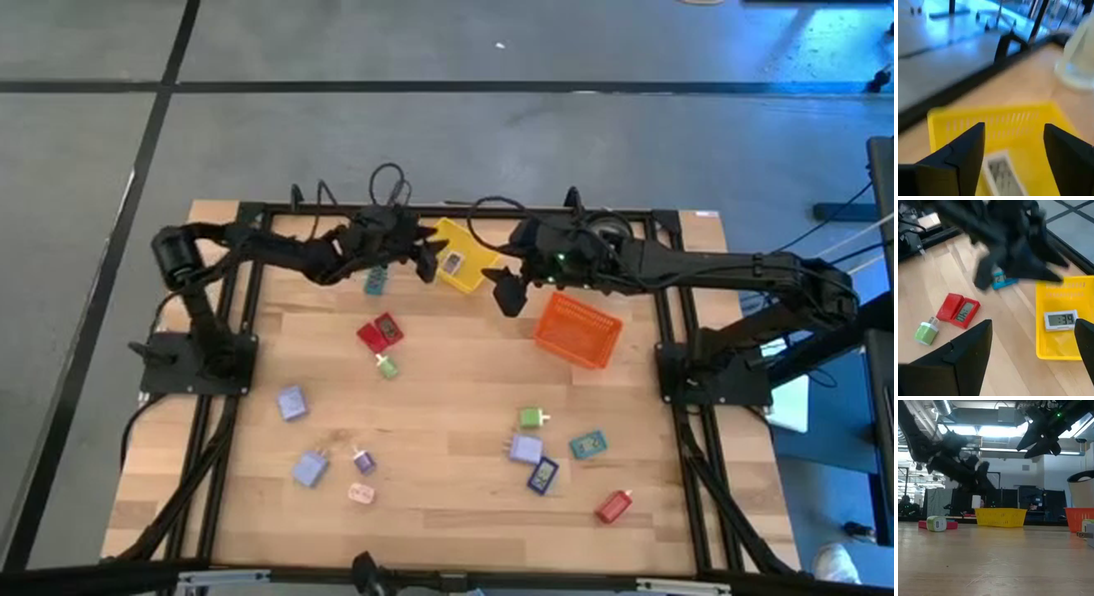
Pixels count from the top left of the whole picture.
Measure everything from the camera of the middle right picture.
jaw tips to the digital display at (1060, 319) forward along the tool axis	8 in
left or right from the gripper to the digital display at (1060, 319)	right
